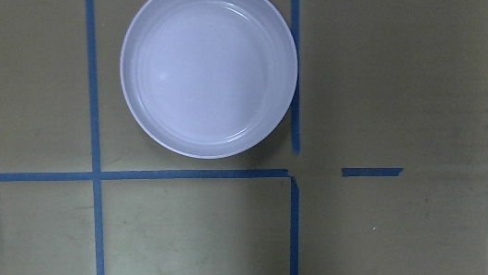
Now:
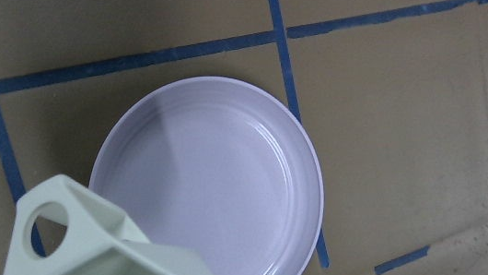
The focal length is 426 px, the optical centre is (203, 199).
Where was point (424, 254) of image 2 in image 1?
[396, 174]
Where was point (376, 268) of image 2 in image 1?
[343, 169]
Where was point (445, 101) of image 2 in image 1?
[445, 46]
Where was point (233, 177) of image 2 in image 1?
[233, 60]
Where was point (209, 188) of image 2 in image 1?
[213, 63]
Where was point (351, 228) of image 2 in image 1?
[326, 129]
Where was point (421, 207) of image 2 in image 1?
[400, 131]
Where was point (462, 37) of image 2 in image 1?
out of view
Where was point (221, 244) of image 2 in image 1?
[213, 105]
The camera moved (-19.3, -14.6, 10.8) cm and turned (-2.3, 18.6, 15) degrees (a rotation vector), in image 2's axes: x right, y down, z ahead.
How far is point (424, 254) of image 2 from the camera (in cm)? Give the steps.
Same point in image 1: (396, 174)
Lens distortion: small
Corrected for the turn = (396, 174) rotated by (2.3, -18.6, -15) degrees = (234, 131)
Disparity in x = 234 - 424 = -190 px
Pixels from centre = 234 - 203 = 31 px
Depth = (focal length × move right - pixels from centre × move ahead) / disparity = (426 × (-19.3) - 31 × 10.8) / (-190) = (-8221.8 - 334.8) / (-190) = -8556.6 / (-190) = 45.0 cm
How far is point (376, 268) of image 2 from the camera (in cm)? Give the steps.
Same point in image 1: (343, 169)
Lens distortion: small
Corrected for the turn = (343, 169) rotated by (2.3, -18.6, -15) degrees = (188, 137)
Disparity in x = 188 - 376 = -188 px
Pixels from centre = 188 - 203 = -15 px
Depth = (focal length × move right - pixels from centre × move ahead) / disparity = (426 × (-19.3) - (-15) × 10.8) / (-188) = (-8221.8 - (-162)) / (-188) = -8059.8 / (-188) = 42.9 cm
